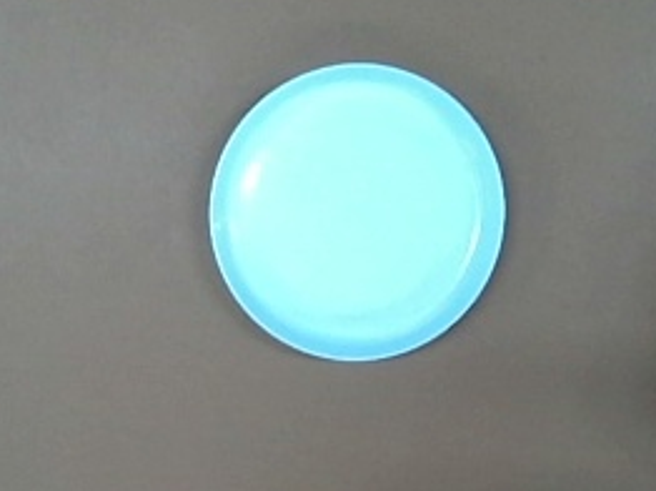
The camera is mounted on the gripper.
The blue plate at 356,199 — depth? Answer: 623 mm or so.
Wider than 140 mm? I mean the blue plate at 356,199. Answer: Yep
